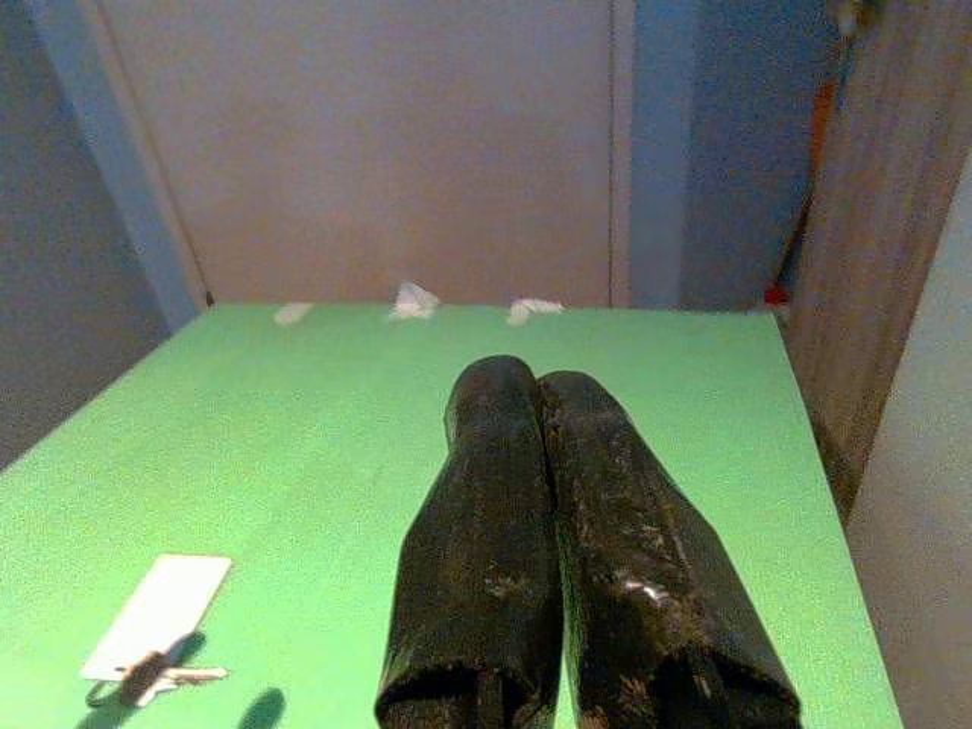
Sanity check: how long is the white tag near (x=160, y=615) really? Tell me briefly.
around 83 mm
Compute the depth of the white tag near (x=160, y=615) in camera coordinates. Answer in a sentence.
The camera is 362 mm from the white tag near (x=160, y=615).
